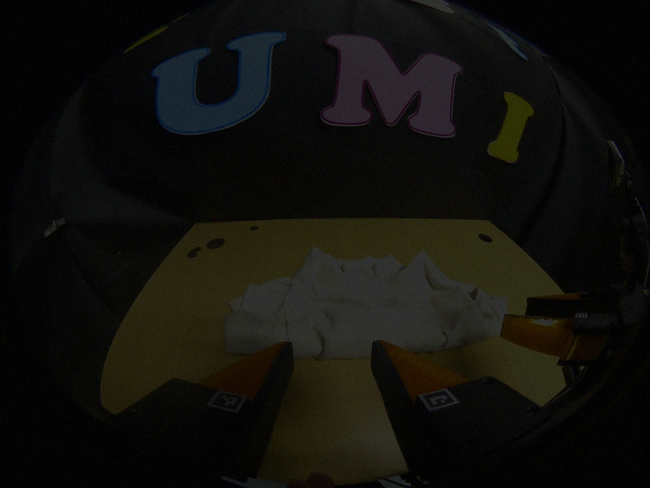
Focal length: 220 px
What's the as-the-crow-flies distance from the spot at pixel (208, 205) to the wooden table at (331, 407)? 23.0 inches
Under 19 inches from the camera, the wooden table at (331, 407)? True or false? true
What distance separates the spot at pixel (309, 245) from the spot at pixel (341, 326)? 11.3 inches
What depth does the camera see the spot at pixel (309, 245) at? 21.4 inches
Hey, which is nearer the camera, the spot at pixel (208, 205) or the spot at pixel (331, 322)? the spot at pixel (331, 322)
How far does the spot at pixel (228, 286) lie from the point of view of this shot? 16.6 inches
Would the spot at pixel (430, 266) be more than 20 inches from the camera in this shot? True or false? false
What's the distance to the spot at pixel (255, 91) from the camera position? 12.0 inches
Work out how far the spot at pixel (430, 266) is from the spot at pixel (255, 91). 20.3 inches
